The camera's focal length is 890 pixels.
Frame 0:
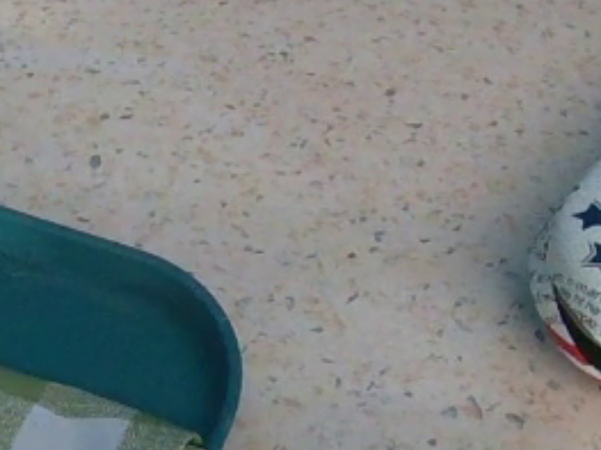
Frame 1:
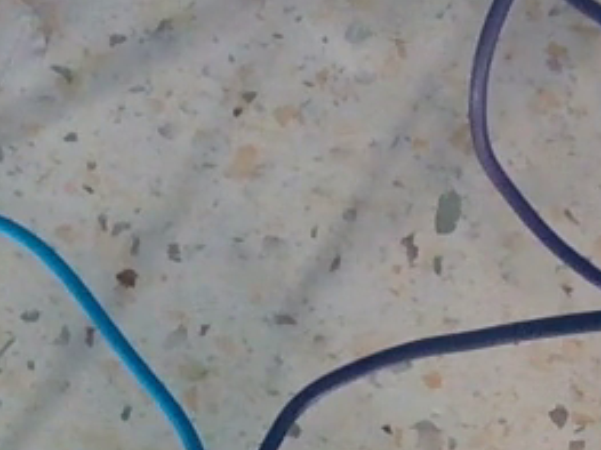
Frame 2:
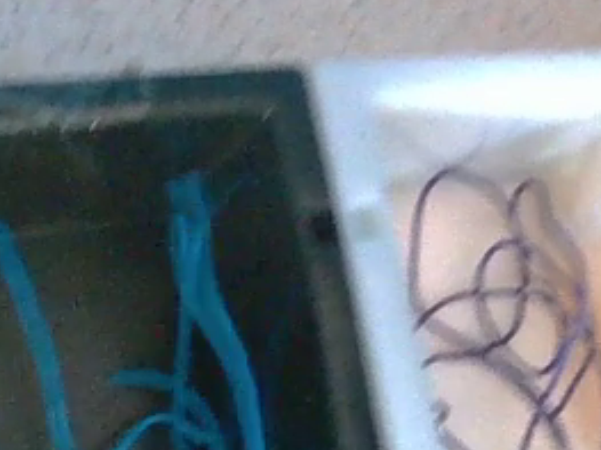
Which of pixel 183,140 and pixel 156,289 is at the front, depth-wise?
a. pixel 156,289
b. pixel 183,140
b
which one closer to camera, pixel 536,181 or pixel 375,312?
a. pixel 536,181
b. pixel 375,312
b
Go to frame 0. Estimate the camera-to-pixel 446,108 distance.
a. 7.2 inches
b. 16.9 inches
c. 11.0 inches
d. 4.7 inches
c
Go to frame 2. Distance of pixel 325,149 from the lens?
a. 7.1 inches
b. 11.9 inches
a
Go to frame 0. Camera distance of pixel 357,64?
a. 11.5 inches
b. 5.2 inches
a
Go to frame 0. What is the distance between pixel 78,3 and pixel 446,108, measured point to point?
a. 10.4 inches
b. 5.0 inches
b
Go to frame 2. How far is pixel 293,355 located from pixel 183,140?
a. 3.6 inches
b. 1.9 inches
b
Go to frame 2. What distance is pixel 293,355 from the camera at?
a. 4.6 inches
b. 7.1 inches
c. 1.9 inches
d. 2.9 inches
b
